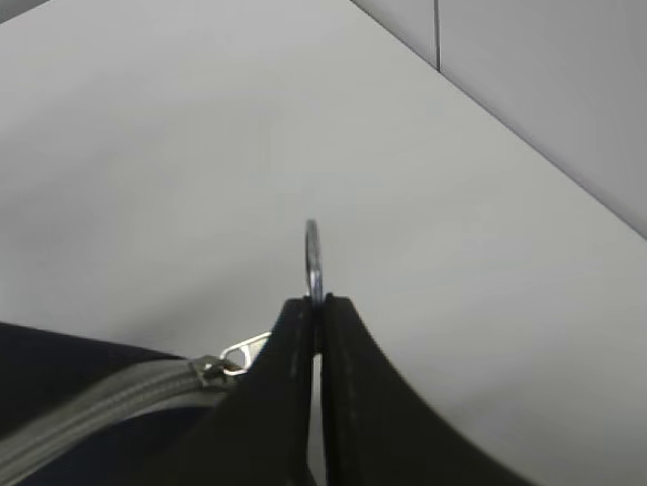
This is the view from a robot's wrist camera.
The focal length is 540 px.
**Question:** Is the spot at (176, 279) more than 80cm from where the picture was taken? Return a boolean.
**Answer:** False

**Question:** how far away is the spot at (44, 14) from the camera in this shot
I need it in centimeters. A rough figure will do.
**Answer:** 63

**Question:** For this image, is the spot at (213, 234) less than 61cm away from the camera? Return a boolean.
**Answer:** True

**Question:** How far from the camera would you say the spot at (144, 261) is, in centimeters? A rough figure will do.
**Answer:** 37

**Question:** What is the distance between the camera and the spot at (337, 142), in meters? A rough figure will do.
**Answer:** 0.40

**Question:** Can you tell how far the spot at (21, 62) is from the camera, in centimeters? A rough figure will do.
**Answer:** 58

